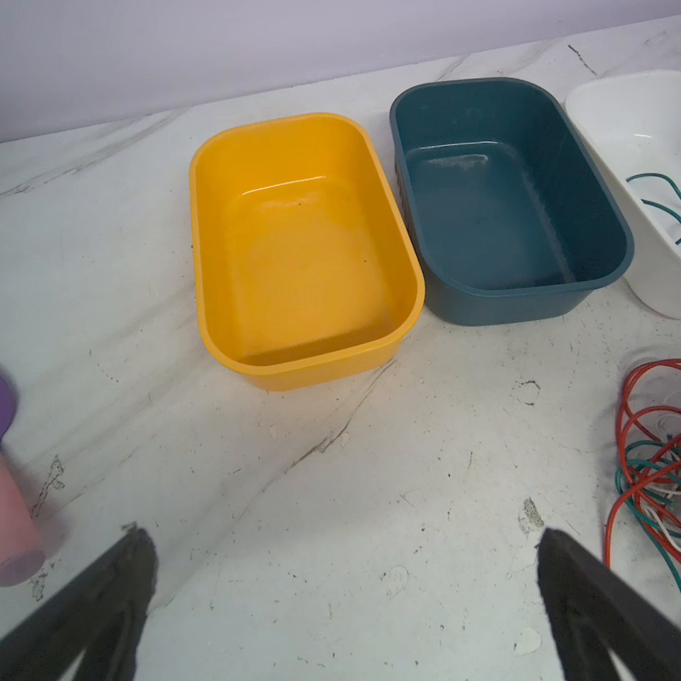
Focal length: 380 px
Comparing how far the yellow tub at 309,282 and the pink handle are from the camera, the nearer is the pink handle.
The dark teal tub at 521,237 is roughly 17.4 centimetres across.
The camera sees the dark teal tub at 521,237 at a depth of 37.4 centimetres.
